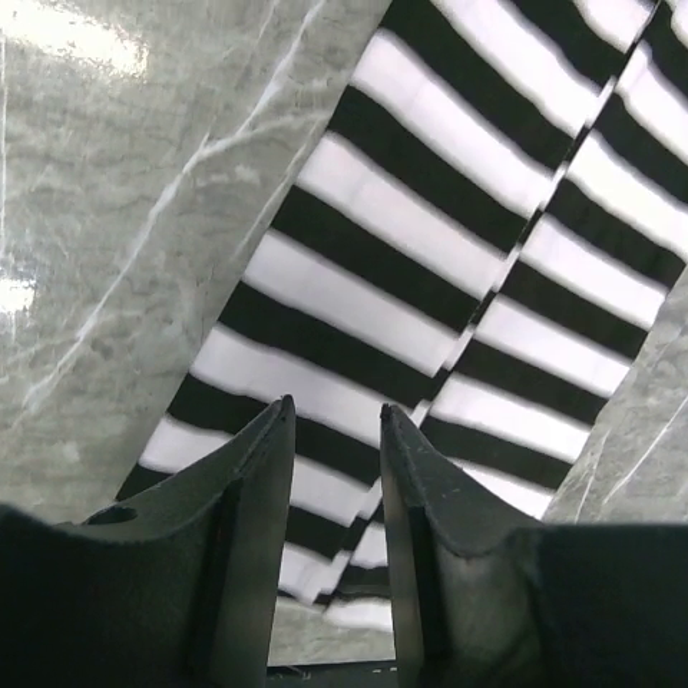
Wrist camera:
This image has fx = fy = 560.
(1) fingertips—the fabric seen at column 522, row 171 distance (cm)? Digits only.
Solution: 14.4
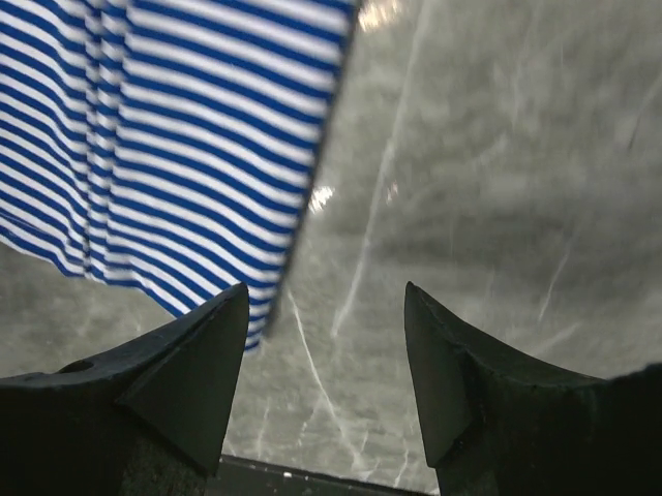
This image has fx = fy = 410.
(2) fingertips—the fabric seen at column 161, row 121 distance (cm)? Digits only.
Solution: 10.3
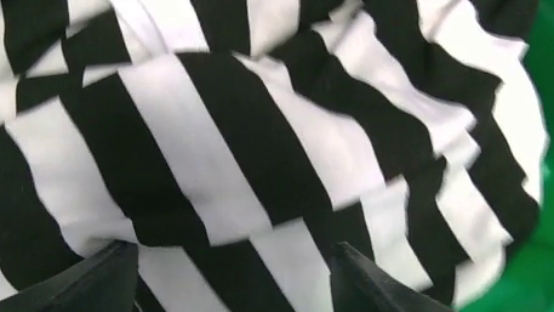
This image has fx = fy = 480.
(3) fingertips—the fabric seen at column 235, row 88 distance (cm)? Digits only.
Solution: 5.1
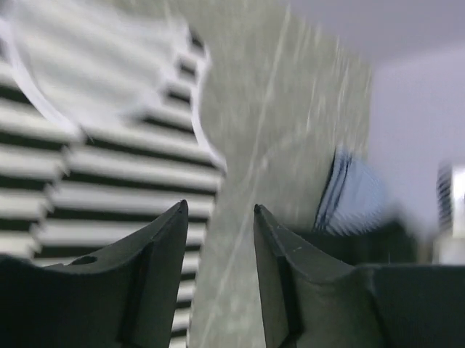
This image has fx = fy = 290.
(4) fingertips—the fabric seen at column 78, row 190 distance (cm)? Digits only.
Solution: 20.9
